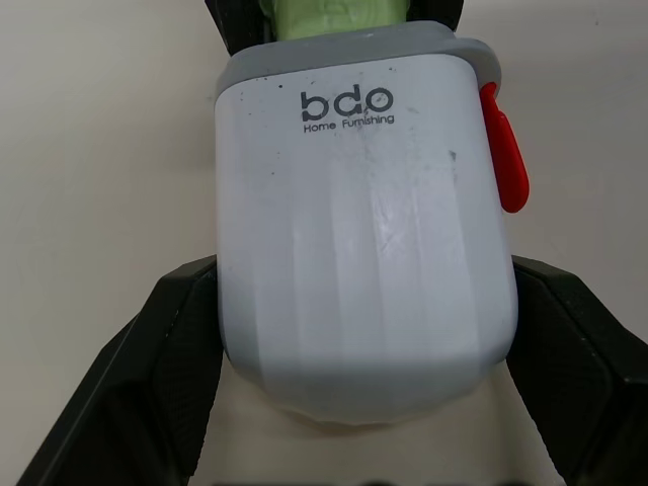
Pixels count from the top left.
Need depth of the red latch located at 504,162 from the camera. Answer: 9.7 cm
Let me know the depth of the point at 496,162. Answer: 9.8 cm
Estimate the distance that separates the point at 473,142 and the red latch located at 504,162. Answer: 2.1 cm
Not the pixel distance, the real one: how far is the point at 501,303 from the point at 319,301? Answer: 3.3 cm
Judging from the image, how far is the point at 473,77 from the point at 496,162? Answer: 2.2 cm
